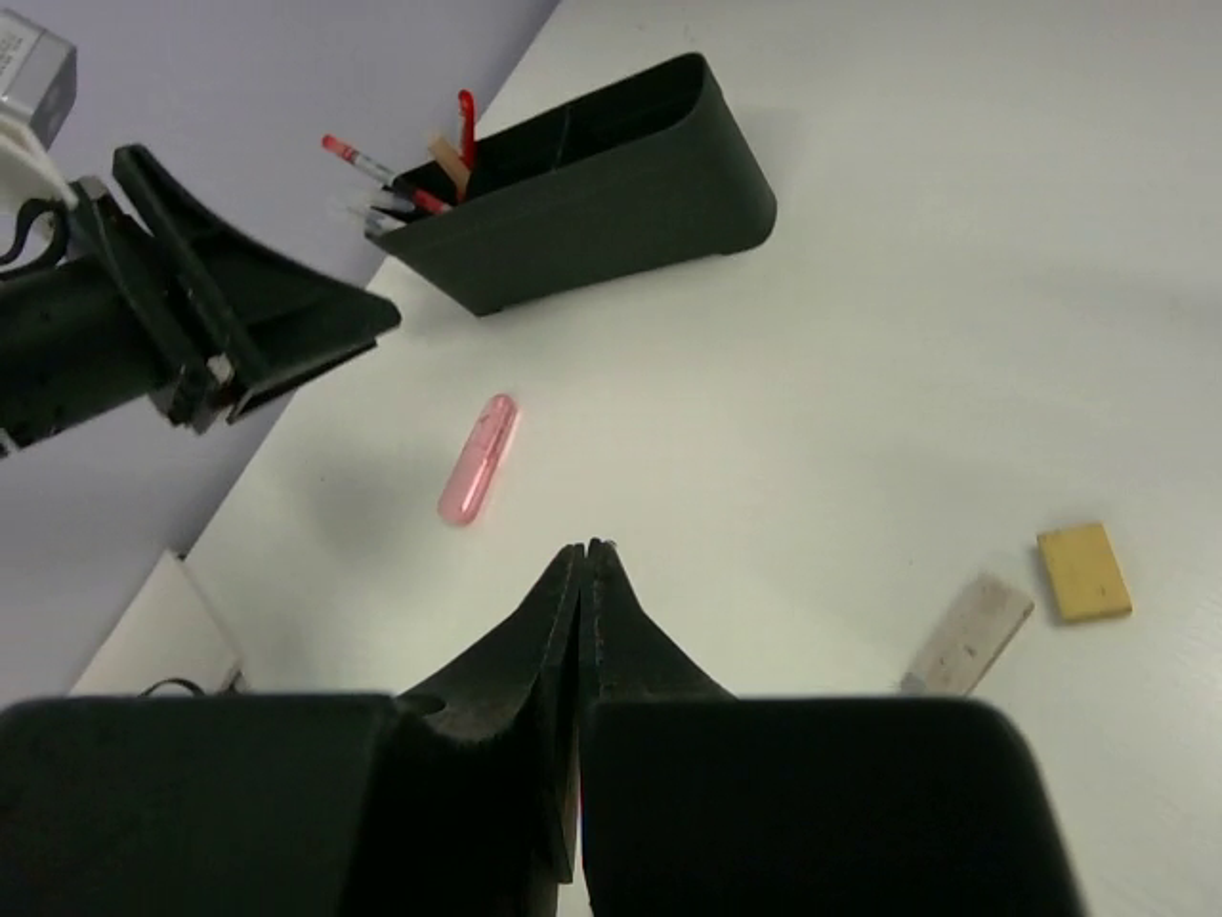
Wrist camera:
distance from the pink capsule at 478,463 to the red pen at 464,96 is roughly 20.9 centimetres
The span of the eraser at 1079,562 along its longest direction is 3.3 centimetres.
